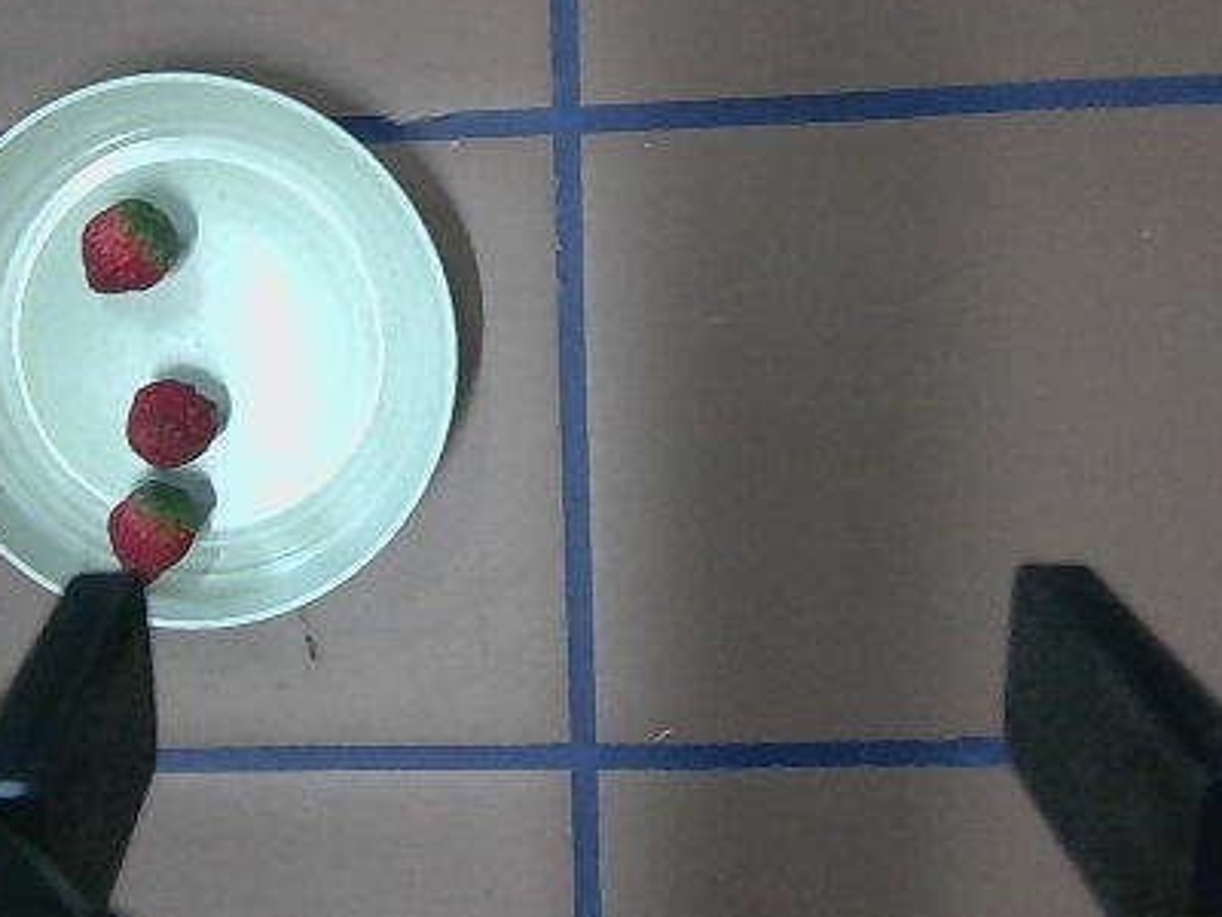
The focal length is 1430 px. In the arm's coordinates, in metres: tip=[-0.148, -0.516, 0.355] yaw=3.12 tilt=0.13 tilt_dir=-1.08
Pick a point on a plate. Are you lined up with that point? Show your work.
Plate: pixel (303, 301)
Where the gripper would land: (592, 263)
Gap right in the picture ≈ -0.103 m
Gap up in the picture ≈ -0.012 m
Picture right, in the arm's axes = (cos(yaw), sin(yaw)) = (cos(3.12), sin(3.12)) = (-1.000, 0.022)
Picture up, in the arm's axes = (-sin(yaw), cos(yaw)) = (-0.022, -1.000)
Move = gap right × picture right + gap up × picture up = -0.103 × (-1.000, 0.022) + (-0.012) × (-0.022, -1.000) = (0.103, 0.010) m
New position = tip + move = (-0.148, -0.516) + (0.103, 0.010) = (-0.045, -0.506) m
Length of the move = √(0.103² + 0.010²) = 0.103 m
Lined up (within 0.02 m)? 0.103 ≥ 0.02, so no
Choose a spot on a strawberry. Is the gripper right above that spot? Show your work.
Strawberry: pixel (126, 239)
Where the gripper would land: (592, 263)
Gap right in the picture ≈ -0.157 m
Gap up in the picture ≈ 0.013 m
Picture right, in the arm's axes = (cos(yaw), sin(yaw)) = (cos(3.12), sin(3.12)) = (-1.000, 0.022)
Picture up, in the arm's axes = (-sin(yaw), cos(yaw)) = (-0.022, -1.000)
Move = gap right × picture right + gap up × picture up = -0.157 × (-1.000, 0.022) + 0.013 × (-0.022, -1.000) = (0.157, -0.016) m
New position = tip + move = (-0.148, -0.516) + (0.157, -0.016) = (0.009, -0.532) m
Length of the move = √(0.157² + (-0.016)²) = 0.158 m
Lined up (within 0.02 m)? 0.158 ≥ 0.02, so no
